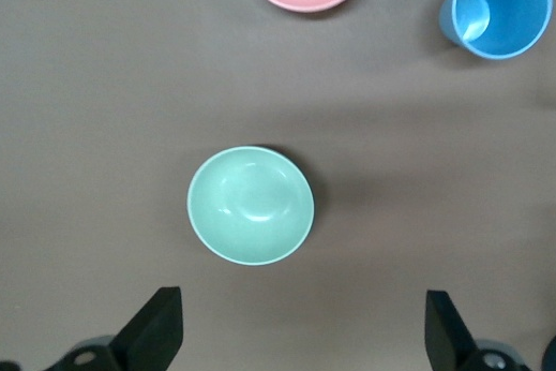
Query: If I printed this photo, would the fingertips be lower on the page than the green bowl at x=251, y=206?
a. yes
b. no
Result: a. yes
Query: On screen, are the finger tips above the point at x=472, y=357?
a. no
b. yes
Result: b. yes
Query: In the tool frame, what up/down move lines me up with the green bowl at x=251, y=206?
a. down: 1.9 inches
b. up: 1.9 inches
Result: a. down: 1.9 inches
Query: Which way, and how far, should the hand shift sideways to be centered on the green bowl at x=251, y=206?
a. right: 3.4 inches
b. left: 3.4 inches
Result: b. left: 3.4 inches
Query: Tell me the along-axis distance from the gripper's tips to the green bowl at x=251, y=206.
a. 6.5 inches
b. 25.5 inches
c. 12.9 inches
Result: c. 12.9 inches
